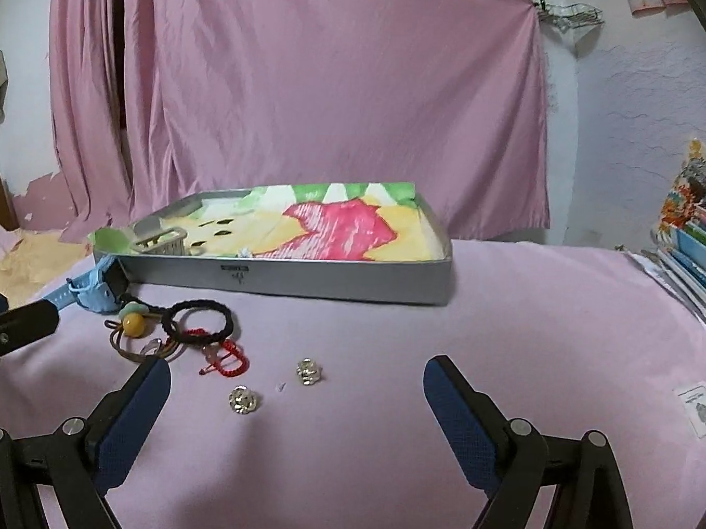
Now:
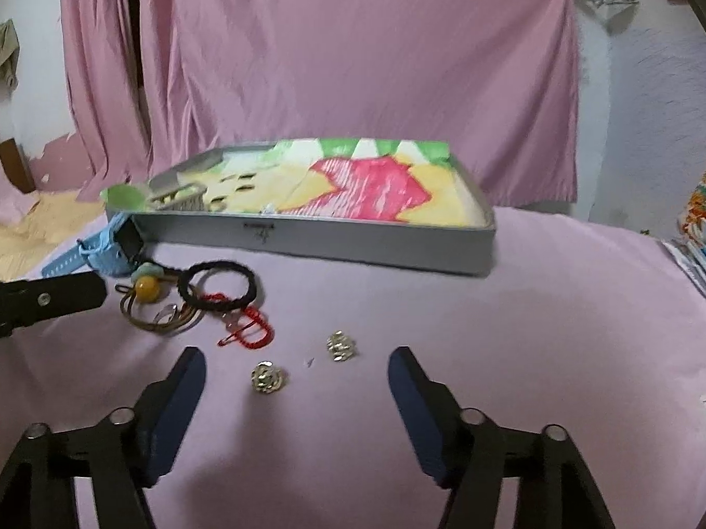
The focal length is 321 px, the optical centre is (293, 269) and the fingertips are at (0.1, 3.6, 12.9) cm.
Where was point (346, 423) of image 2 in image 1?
[315, 438]
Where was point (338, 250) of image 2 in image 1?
[308, 288]
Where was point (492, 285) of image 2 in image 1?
[452, 312]
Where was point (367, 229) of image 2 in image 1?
[334, 268]
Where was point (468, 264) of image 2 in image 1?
[427, 295]
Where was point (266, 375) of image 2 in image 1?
[242, 398]
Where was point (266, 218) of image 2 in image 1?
[242, 260]
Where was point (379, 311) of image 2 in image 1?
[345, 341]
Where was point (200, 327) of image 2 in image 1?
[182, 358]
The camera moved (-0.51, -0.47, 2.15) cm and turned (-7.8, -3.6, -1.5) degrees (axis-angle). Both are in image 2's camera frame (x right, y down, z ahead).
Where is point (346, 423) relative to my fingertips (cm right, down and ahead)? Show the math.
In image 1: (315, 438)
Lens distortion: too large to triangulate
Estimated depth ≈ 12.5 cm
Right of the camera ≈ 2.3 cm
Down from the camera ≈ 6.6 cm
From the fingertips = (right, down, depth) − fingertips = (2.3, 6.6, 12.5) − (0.1, 3.6, 12.9) = (2.2, 3.0, -0.4) cm
Between the fingers? no
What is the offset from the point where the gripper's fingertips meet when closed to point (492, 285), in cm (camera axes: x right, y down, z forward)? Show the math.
In image 1: (452, 312)
Lens distortion: too large to triangulate
Estimated depth ≈ 18.9 cm
Right of the camera ≈ 13.6 cm
Down from the camera ≈ 1.1 cm
From the fingertips = (right, down, depth) − fingertips = (13.6, 1.1, 18.9) − (0.1, 3.6, 12.9) = (13.5, -2.5, 6.0) cm
Between the fingers? no
